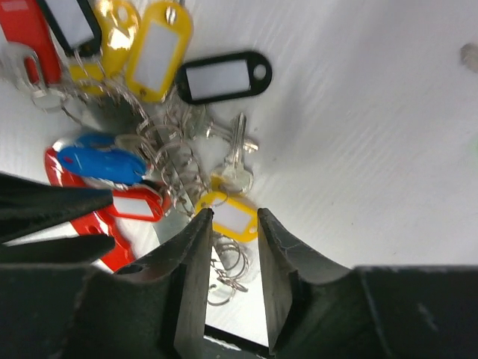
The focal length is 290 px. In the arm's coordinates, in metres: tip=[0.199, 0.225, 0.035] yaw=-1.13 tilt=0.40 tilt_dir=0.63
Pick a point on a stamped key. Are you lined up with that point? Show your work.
Stamped key: pixel (236, 179)
Spot straight below the gripper: (239, 185)
Error right in the image ≈ -0.002 m
Error up in the image ≈ 0.004 m
Image right, in the arm's axes = (cos(yaw), sin(yaw)) = (cos(-1.13), sin(-1.13)) = (0.427, -0.904)
Image up, in the arm's axes = (-sin(yaw), cos(yaw)) = (0.904, 0.427)
Move = error right × image right + error up × image up = -0.002 × (0.427, -0.904) + 0.004 × (0.904, 0.427) = (0.003, 0.004) m
New position = tip + move = (0.199, 0.225) + (0.003, 0.004) = (0.202, 0.229) m
Distance to move = √(0.003² + 0.004²) = 0.005 m
Lined up (within 0.02 m)? 0.005 < 0.02, so yes
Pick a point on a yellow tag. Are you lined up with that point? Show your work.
Yellow tag: pixel (165, 33)
Spot straight below the gripper: (239, 185)
Error right in the image ≈ -0.035 m
Error up in the image ≈ 0.082 m
Image right, in the arm's axes = (cos(yaw), sin(yaw)) = (cos(-1.13), sin(-1.13)) = (0.427, -0.904)
Image up, in the arm's axes = (-sin(yaw), cos(yaw)) = (0.904, 0.427)
Move = error right × image right + error up × image up = -0.035 × (0.427, -0.904) + 0.082 × (0.904, 0.427) = (0.059, 0.067) m
New position = tip + move = (0.199, 0.225) + (0.059, 0.067) = (0.258, 0.292) m
Distance to move = √(0.059² + 0.067²) = 0.089 m
Lined up (within 0.02 m)? 0.089 ≥ 0.02, so no
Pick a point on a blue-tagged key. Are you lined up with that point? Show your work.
Blue-tagged key: pixel (115, 164)
Spot straight below the gripper: (239, 185)
Error right in the image ≈ -0.066 m
Error up in the image ≈ 0.019 m
Image right, in the arm's axes = (cos(yaw), sin(yaw)) = (cos(-1.13), sin(-1.13)) = (0.427, -0.904)
Image up, in the arm's axes = (-sin(yaw), cos(yaw)) = (0.904, 0.427)
Move = error right × image right + error up × image up = -0.066 × (0.427, -0.904) + 0.019 × (0.904, 0.427) = (-0.011, 0.068) m
New position = tip + move = (0.199, 0.225) + (-0.011, 0.068) = (0.188, 0.293) m
Distance to move = √((-0.011)² + 0.068²) = 0.069 m
Lined up (within 0.02 m)? 0.069 ≥ 0.02, so no
